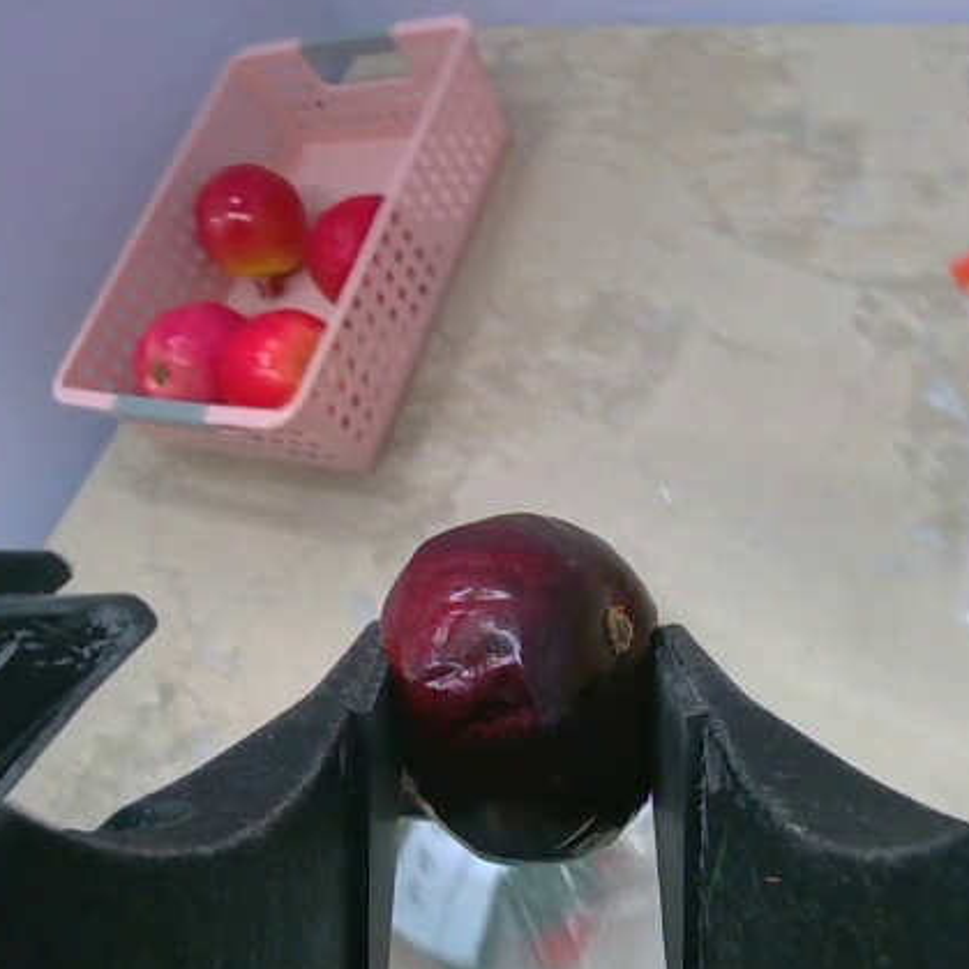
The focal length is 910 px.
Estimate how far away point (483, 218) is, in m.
0.599
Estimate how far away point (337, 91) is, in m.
0.636
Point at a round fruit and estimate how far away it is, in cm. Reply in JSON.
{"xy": [515, 621], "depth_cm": 11.7}
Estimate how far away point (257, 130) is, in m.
0.660
